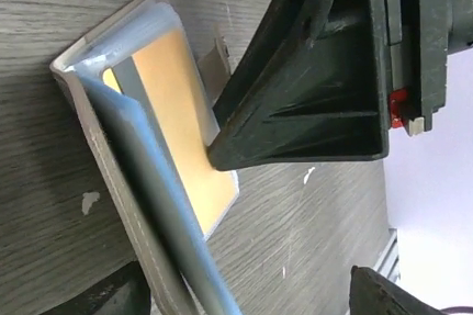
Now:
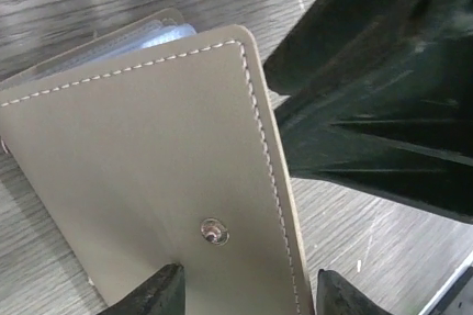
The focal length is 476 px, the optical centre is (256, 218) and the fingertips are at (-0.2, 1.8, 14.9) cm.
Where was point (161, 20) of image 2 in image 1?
out of view
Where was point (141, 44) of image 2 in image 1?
[145, 20]
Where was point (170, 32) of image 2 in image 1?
[162, 10]
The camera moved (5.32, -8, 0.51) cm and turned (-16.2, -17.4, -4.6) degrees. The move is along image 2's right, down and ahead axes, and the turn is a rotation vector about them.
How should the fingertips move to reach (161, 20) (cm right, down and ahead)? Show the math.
Same point in image 1: out of view, so can't triangulate
Estimated depth: about 17.0 cm
Right of the camera = (x - centre x) * depth / focal length = (161 - 256) * 17.0 / 476 = -3.4 cm
Down from the camera = (y - centre y) * depth / focal length = (20 - 218) * 17.0 / 476 = -7.1 cm
From the fingertips = (right, down, depth) - fingertips = (-3.4, -7.1, 17.0) - (-0.2, 1.8, 14.9) = (-3.2, -8.9, 2.1) cm
Would closing now pinch that exact spot? no
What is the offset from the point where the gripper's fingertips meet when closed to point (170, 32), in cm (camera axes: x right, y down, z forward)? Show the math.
Same point in image 1: (162, 10)
Lens distortion: small
With the camera's turn undone = (162, 10) rotated by (16.2, 17.4, 4.6) degrees = (331, -178)
Disparity in y = -178 - 32 = -210 px
Pixels from centre = -178 - 218 = -396 px
Depth = (focal length * move down - pixels from centre * move ahead) / disparity = (476 * (-8) - (-396) * 0.51) / (-210) = (-3808 - (-201.96)) / (-210) = -3606.04 / (-210) = 17.2 cm
Right of the camera = (x - centre x) * depth / focal length = (170 - 256) * 17.2 / 476 = -3.1 cm
Down from the camera = (y - centre y) * depth / focal length = (32 - 218) * 17.2 / 476 = -6.7 cm
From the fingertips = (right, down, depth) - fingertips = (-3.1, -6.7, 17.2) - (-0.2, 1.8, 14.9) = (-2.9, -8.5, 2.3) cm
Would closing now pinch that exact spot? no
